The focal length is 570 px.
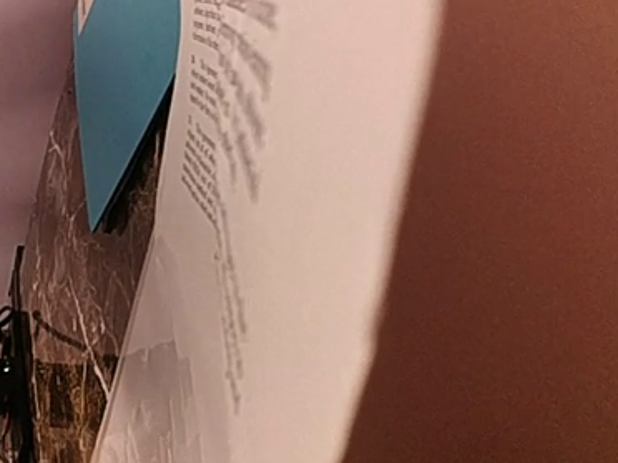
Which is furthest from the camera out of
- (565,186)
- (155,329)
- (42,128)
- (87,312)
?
(42,128)

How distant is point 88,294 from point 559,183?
29.9 cm

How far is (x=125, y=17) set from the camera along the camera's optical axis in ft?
0.994

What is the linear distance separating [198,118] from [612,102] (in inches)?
6.30

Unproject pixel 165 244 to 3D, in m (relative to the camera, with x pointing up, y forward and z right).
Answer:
(-0.006, 0.227, -0.059)

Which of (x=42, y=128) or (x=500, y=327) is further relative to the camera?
(x=42, y=128)

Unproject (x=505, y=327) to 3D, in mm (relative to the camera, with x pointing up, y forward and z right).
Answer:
(-17, 94, 34)

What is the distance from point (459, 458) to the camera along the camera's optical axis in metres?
0.097

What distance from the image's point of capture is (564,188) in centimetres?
8.8

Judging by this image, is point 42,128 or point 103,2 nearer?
point 103,2

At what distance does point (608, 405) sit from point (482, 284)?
0.033 meters

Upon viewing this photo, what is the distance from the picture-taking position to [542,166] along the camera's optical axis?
0.092 metres

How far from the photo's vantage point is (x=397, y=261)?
4.65 inches

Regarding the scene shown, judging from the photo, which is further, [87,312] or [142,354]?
[87,312]

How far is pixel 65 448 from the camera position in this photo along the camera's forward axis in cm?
33.8

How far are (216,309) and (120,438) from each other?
0.377 ft

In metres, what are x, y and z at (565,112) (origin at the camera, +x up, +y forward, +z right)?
(0.020, 0.089, 0.044)

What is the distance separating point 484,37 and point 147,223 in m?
0.190

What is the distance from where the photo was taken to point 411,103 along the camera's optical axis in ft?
0.390

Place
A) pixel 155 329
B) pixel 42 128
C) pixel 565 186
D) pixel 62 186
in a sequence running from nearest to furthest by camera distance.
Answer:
1. pixel 565 186
2. pixel 155 329
3. pixel 62 186
4. pixel 42 128

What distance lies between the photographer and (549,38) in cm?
9.2

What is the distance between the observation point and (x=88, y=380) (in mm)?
307

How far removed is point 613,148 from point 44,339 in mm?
465
